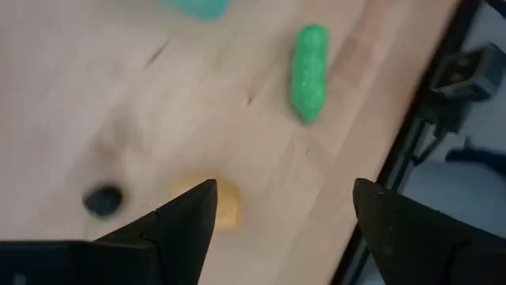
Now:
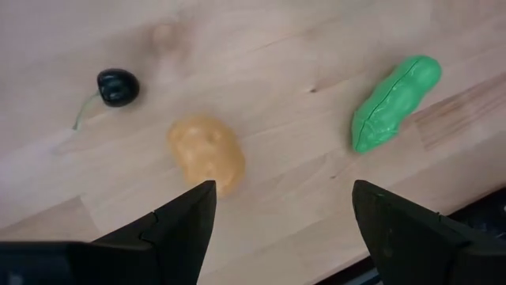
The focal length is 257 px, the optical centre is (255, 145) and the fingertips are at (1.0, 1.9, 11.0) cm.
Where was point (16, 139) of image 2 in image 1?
out of view
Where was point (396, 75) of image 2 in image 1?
[299, 51]
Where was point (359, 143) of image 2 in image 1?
[308, 115]
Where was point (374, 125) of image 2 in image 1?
[308, 96]
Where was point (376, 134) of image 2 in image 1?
[314, 101]
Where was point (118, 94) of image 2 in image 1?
[108, 205]
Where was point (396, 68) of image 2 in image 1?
[295, 45]
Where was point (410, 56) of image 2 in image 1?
[298, 32]
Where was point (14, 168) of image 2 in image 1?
out of view
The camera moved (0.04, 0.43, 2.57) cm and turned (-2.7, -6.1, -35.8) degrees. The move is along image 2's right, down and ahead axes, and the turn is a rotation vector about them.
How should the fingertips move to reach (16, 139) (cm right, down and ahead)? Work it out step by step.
Match in image 1: out of view, so can't triangulate
Depth by eye ≈ 15.9 cm
Right of the camera ≈ -15.0 cm
Down from the camera ≈ -0.4 cm
From the fingertips = (right, down, depth) − fingertips = (-15.0, -0.4, 15.9) − (1.0, 1.9, 11.0) = (-16.0, -2.3, 4.9) cm
Between the fingers? no
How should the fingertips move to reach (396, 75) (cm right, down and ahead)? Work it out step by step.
Match in image 1: (299, 51)
Lens distortion: small
Corrected for the turn = (299, 51) rotated by (2.7, 6.1, 35.8) degrees = (380, 89)
Parallax in x = 380 − 396 = -16 px
Pixels from centre = 380 − 255 = 125 px
Depth = (focal length × move right − pixels from centre × move ahead) ÷ parallax = (257 × 0.04 − 125 × 2.57) ÷ (-16) = (10.28 − 321.25) ÷ (-16) = -310.97 ÷ (-16) = 19.4 cm
Right of the camera ≈ 10.8 cm
Down from the camera ≈ -5.3 cm
From the fingertips = (right, down, depth) − fingertips = (10.8, -5.3, 19.4) − (1.0, 1.9, 11.0) = (9.8, -7.2, 8.4) cm
Between the fingers? no
